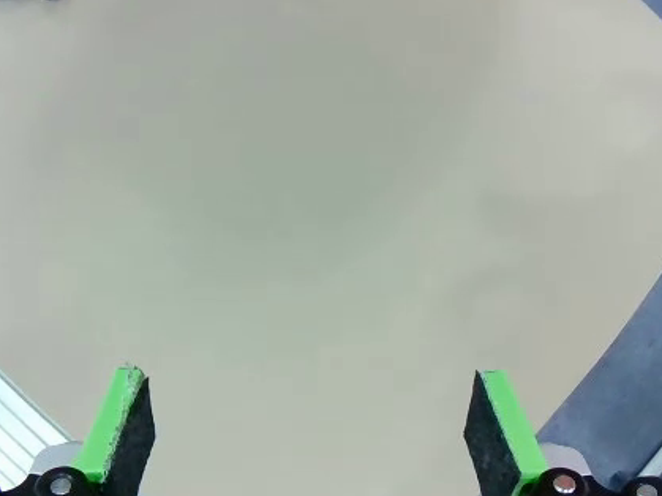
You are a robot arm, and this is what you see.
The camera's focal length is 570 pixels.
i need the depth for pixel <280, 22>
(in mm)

416mm

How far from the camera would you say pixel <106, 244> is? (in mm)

432mm

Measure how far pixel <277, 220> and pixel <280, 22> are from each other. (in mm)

152mm

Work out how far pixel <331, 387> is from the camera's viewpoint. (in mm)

440mm

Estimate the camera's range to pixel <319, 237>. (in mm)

430mm

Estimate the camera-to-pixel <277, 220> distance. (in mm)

429mm

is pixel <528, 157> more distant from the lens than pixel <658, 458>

no

